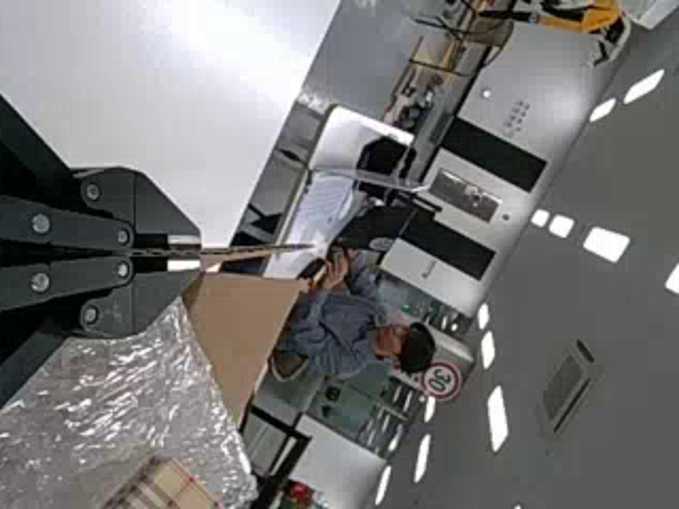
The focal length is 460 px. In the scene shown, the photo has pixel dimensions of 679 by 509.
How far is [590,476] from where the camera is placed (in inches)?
107.42

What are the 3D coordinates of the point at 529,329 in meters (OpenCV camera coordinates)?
(2.227, 0.886, 5.193)

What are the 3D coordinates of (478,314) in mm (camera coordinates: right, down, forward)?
(2400, 1045, 7734)

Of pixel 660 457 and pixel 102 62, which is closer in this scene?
pixel 102 62

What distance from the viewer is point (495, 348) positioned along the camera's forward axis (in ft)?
19.846

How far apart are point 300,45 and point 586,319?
13.957ft

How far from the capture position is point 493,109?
295.75 inches

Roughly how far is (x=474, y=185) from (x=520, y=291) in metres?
2.168

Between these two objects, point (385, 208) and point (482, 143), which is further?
point (482, 143)

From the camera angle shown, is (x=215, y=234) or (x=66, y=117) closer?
(x=66, y=117)

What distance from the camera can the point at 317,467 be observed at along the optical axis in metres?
7.903

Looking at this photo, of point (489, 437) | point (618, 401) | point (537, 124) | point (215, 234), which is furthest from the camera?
point (537, 124)

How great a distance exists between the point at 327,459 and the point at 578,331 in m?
5.429

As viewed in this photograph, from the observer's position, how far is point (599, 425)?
2.933 meters

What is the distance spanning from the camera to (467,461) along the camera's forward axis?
192.36 inches

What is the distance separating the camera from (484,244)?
7662 millimetres

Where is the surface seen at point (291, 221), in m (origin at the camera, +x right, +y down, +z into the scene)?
(-0.111, -0.078, 1.110)

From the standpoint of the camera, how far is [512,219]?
7577 millimetres

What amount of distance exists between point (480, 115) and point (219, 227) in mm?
7810

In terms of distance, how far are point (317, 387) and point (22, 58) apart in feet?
27.381

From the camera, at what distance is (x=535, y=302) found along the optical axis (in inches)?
215.15

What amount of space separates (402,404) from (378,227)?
278.22 inches

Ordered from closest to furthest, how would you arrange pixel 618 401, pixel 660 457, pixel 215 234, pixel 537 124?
pixel 215 234 < pixel 660 457 < pixel 618 401 < pixel 537 124
